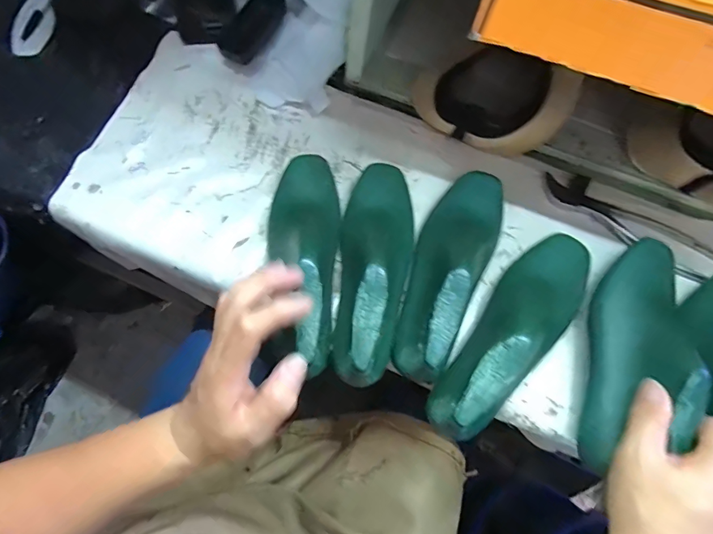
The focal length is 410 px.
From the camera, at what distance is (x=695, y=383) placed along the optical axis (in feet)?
1.190

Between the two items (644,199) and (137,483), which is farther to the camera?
(644,199)

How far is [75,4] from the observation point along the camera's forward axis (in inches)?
20.86

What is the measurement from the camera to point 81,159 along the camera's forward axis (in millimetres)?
456

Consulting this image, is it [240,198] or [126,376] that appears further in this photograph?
[126,376]

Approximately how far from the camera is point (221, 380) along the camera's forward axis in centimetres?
29.0

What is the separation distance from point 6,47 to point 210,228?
40.3cm

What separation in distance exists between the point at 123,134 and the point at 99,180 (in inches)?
2.66

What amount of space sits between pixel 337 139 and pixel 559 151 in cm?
26.1

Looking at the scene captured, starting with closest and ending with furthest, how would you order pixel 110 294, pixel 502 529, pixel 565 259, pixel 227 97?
1. pixel 565 259
2. pixel 227 97
3. pixel 502 529
4. pixel 110 294

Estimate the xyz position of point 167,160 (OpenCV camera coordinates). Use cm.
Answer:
(-22.6, -12.7, 47.1)

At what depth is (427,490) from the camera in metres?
0.464

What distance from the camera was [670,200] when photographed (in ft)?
1.679

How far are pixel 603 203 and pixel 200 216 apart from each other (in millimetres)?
456

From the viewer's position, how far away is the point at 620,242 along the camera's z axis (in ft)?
1.590

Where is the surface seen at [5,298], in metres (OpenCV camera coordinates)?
(-0.778, 0.071, 0.833)

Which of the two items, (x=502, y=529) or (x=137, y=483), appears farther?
(x=502, y=529)

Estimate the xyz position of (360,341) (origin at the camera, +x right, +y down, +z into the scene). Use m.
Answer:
(0.002, 0.065, 0.362)

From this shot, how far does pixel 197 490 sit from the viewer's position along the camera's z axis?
435mm

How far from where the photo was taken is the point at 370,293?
370mm

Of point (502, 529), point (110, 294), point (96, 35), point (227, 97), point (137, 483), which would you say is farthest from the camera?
point (110, 294)

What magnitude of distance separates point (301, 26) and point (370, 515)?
586mm

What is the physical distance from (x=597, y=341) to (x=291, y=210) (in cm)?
32.3
